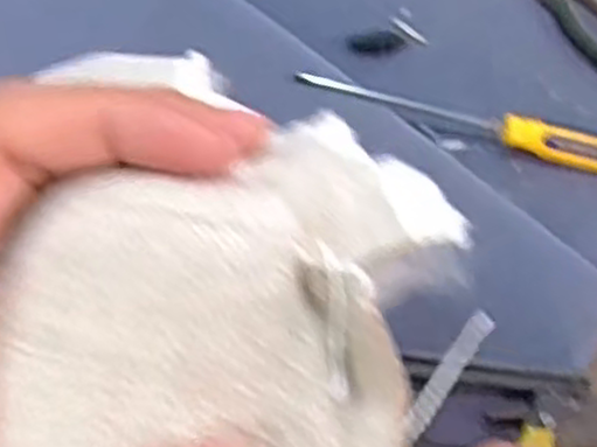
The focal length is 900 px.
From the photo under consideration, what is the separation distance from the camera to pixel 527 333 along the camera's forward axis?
0.684 m

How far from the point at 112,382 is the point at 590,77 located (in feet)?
2.291

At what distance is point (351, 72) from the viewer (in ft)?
2.494

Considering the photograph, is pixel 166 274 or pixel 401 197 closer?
pixel 166 274

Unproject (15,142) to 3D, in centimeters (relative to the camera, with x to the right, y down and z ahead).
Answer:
(-4.9, -1.4, 16.0)

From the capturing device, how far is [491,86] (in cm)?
76.8

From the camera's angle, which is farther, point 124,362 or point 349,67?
point 349,67

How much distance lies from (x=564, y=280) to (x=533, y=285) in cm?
2.4

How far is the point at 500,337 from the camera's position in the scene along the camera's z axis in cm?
69.2

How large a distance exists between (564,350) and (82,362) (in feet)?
1.861

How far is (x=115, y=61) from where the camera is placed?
17.21 inches

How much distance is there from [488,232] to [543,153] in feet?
0.263

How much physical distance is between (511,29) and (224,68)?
25.6 centimetres

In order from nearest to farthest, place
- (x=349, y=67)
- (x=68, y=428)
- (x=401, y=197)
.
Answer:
(x=68, y=428) → (x=401, y=197) → (x=349, y=67)

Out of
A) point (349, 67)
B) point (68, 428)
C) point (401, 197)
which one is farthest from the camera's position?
point (349, 67)

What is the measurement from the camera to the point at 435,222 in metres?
0.197

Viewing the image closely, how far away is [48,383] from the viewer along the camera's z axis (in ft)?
0.517

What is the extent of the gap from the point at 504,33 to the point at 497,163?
13.3cm

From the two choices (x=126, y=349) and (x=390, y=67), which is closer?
(x=126, y=349)

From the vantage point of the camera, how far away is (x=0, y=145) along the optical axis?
160 mm

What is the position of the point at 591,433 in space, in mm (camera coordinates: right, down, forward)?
(454, 325, 1366)

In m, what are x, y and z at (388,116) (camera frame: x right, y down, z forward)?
(0.074, -0.087, 0.732)

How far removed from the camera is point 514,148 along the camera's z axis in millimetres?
740
